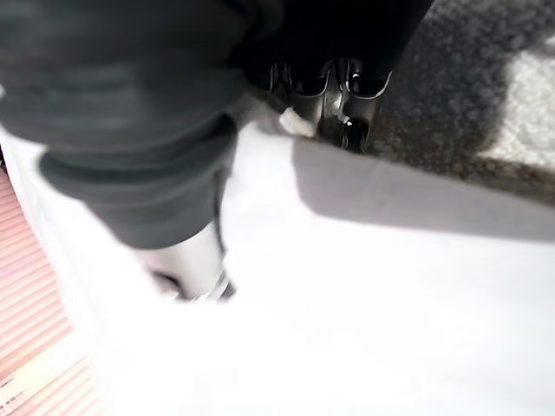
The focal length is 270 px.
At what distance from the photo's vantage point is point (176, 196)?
78mm

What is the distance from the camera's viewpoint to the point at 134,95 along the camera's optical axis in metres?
0.059

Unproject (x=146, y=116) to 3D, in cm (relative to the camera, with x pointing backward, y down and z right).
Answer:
(-6.2, -2.4, -2.6)

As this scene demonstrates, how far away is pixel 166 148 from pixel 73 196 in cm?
3.0

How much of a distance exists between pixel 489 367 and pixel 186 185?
0.378 feet

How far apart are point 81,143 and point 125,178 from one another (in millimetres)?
13

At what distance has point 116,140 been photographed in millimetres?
66

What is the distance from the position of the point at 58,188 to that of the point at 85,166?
0.035ft

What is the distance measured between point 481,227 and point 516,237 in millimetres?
11

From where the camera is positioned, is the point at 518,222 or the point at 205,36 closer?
the point at 205,36

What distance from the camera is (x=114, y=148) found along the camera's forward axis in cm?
6.7

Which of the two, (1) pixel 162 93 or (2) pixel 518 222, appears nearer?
(1) pixel 162 93

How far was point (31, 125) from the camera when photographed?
0.064m

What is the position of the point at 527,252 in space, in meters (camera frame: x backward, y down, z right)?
(-0.087, 0.010, 0.084)

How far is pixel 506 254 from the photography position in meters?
0.092

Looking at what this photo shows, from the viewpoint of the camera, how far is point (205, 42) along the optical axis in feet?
0.208

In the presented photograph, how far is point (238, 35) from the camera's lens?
0.070m

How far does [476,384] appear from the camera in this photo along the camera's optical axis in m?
0.093

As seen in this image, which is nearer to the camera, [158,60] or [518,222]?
[158,60]

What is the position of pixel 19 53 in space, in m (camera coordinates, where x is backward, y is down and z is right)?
(-0.049, -0.031, -0.045)
